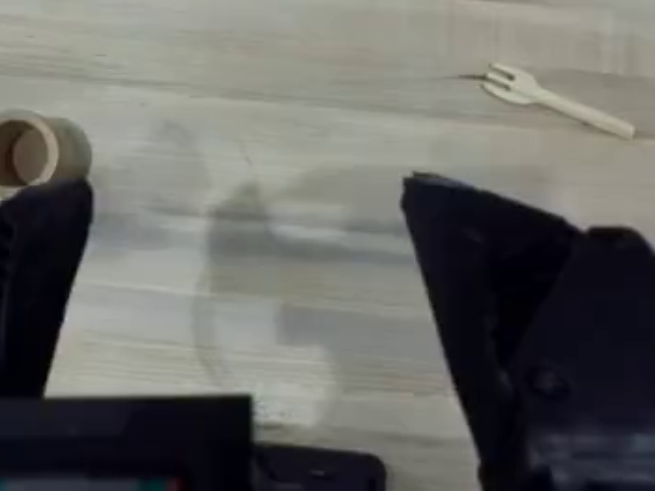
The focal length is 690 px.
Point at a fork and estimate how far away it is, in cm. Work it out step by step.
Location: (509, 83)
Edge pixels: (485, 74), (632, 133)
Span in pixels = sqrt((632 - 485)^2 + (133 - 74)^2) = 158 px
Physical span: about 11.4 cm
Depth = focal length * physical span / span in pixels = 690 * 11.4 / 158 = 49.8 cm
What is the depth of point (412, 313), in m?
0.492
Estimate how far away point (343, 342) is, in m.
0.491
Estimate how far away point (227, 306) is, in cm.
49.3
